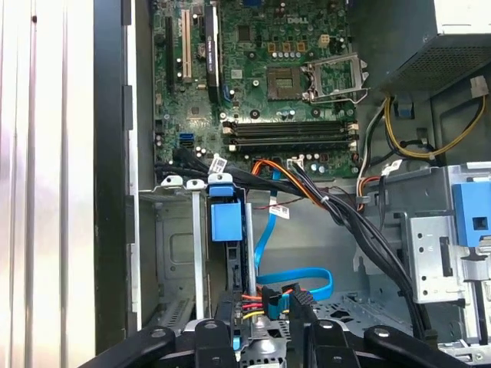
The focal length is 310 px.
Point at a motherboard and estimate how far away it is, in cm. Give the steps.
Location: (253, 74)
Edge pixels: (155, 90), (353, 90)
Size in the image = 353 − 155 = 198 px
Physical size ≈ 23.5 cm
Depth = focal length × physical size ÷ size in the image = 310 × 23.5 ÷ 198 = 36.8 cm
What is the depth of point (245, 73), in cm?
37.3
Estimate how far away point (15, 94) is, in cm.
37.3
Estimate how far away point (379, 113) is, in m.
0.369
